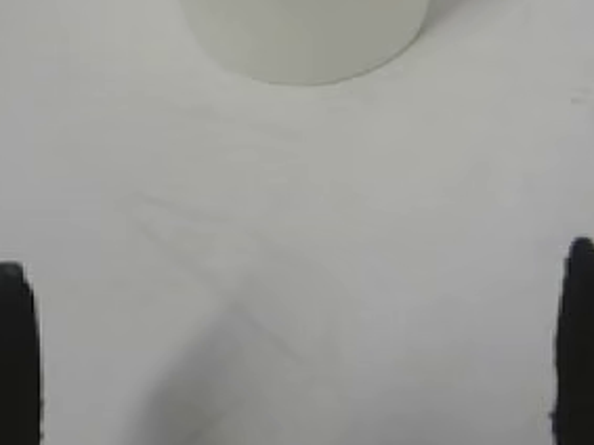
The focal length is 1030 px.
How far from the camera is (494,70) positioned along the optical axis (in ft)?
0.67

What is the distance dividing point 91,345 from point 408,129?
7.1 cm

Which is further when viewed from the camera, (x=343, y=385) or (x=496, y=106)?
(x=496, y=106)

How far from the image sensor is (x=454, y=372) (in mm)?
168

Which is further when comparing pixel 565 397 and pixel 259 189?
pixel 259 189

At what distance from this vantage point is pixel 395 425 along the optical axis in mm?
163

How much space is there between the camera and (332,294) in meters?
0.18

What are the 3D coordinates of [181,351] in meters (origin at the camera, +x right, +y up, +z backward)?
(-0.019, -0.021, -0.171)

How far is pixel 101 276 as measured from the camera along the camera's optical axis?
7.10 inches

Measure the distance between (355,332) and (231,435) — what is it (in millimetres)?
26

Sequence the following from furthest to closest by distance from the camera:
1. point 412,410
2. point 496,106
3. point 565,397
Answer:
point 496,106 → point 412,410 → point 565,397

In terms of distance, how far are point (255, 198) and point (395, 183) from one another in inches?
1.02

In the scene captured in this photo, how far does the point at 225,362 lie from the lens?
0.558ft

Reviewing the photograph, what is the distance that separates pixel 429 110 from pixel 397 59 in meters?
0.01

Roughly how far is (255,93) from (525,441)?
8.4cm

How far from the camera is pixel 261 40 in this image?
0.19 meters

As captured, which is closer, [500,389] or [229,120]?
[500,389]

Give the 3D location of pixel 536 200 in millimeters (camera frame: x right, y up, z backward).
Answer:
(43, 4, -185)

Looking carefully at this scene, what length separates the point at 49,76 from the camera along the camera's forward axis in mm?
208

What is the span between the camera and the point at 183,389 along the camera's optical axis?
168 mm

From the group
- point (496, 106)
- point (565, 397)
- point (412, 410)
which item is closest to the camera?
point (565, 397)

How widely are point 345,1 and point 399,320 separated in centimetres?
5.7

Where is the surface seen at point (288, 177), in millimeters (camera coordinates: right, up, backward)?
(-2, 8, -191)
